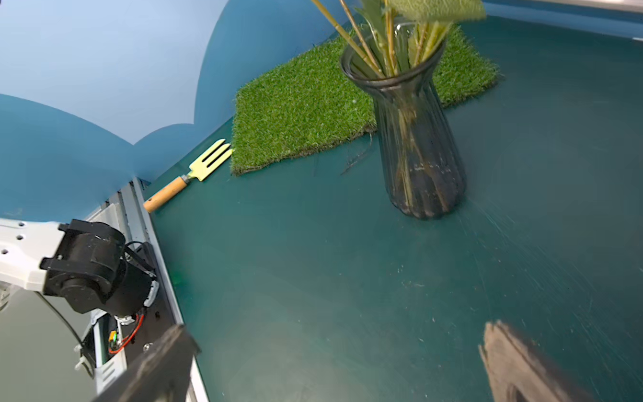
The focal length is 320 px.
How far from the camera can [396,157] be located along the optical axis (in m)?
0.37

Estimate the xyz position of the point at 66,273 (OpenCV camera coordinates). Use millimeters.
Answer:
(-305, 79, 406)

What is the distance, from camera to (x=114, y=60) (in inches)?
24.76

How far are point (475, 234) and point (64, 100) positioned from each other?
0.75 metres

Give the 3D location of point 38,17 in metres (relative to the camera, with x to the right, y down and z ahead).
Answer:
(-0.487, -0.294, 0.542)

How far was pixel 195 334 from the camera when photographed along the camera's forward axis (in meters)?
0.47

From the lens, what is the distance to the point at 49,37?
0.56m

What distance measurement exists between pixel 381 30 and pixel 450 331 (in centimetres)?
29.4

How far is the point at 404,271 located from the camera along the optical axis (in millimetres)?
396

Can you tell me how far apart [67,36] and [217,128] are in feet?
1.07

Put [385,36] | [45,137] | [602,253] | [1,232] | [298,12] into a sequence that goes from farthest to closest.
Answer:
[298,12], [45,137], [1,232], [602,253], [385,36]

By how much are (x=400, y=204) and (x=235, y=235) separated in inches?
10.89

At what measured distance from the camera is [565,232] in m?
0.35

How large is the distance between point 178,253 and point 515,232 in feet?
1.68

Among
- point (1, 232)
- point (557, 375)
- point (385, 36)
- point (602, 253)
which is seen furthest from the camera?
point (1, 232)

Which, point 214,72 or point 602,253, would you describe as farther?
point 214,72

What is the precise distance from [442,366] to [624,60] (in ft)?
1.58

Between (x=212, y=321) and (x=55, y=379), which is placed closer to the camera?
(x=212, y=321)

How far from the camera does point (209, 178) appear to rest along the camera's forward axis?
0.66m

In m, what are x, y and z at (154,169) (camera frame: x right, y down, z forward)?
(-0.396, -0.073, 0.774)

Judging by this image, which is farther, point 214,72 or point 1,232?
point 214,72

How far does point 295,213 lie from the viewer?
519 mm

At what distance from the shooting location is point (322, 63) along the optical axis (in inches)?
28.88
